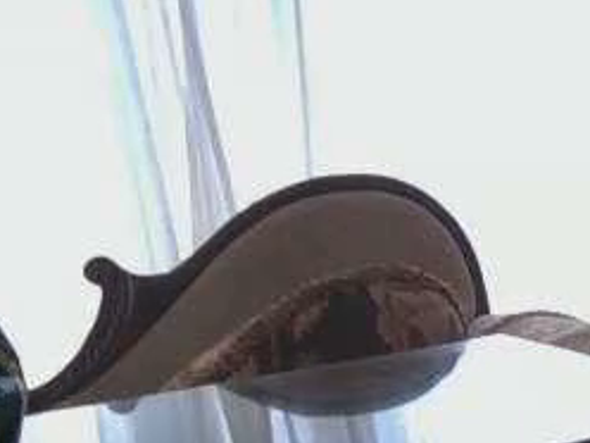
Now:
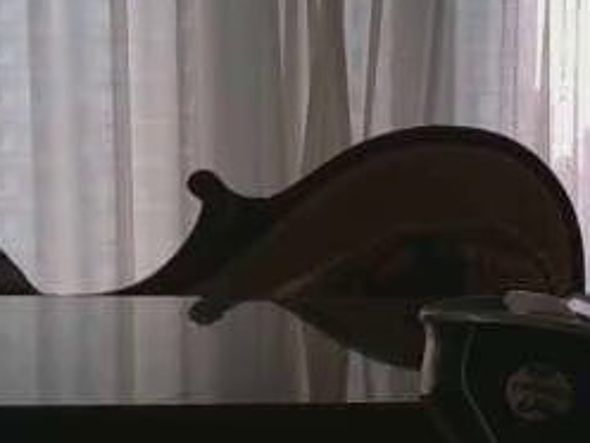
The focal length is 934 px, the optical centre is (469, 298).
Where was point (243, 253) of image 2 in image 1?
[151, 333]
